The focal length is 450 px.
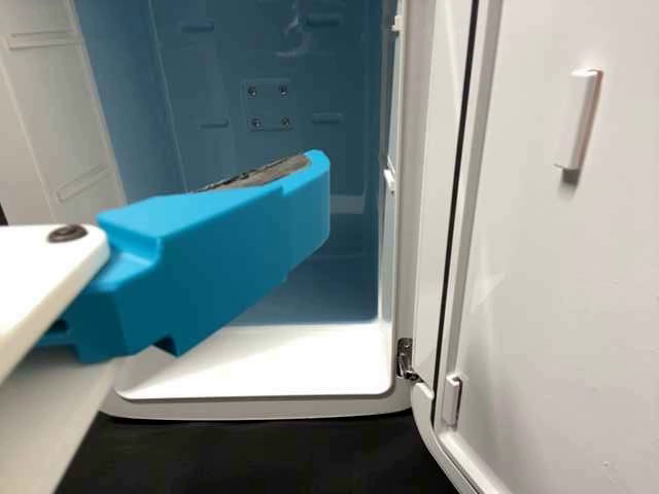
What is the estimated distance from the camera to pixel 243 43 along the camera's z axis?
40.8 cm

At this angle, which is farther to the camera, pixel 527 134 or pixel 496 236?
pixel 496 236

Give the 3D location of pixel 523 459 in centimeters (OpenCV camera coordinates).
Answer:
(10.1, 10.8, 23.0)

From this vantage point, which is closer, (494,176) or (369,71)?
(494,176)

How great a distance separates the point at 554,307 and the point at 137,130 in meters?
0.34

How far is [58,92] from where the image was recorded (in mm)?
278

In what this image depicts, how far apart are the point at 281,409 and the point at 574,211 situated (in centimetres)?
25.5

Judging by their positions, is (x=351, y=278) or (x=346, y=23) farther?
(x=351, y=278)

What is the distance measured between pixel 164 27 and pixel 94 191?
0.18 m

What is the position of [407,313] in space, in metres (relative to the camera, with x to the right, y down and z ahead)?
(0.055, 0.044, 0.302)

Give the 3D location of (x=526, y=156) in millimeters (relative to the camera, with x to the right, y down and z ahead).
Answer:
(83, -37, 186)

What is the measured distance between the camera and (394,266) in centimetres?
28.8

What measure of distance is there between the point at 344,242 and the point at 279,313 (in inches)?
4.98

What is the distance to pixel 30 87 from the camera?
0.26 metres

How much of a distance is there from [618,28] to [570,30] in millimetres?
17

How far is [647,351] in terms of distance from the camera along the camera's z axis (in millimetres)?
157

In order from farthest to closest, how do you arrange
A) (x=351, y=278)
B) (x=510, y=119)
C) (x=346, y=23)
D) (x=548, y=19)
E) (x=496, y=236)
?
(x=351, y=278) → (x=346, y=23) → (x=496, y=236) → (x=510, y=119) → (x=548, y=19)

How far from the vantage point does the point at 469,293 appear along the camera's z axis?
0.24 metres

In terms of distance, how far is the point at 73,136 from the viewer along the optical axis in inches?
11.51

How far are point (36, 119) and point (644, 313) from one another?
31.0cm

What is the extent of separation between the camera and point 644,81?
0.14m

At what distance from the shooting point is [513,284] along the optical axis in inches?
8.25

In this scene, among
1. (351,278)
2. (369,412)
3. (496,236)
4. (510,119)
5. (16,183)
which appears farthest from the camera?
(351,278)
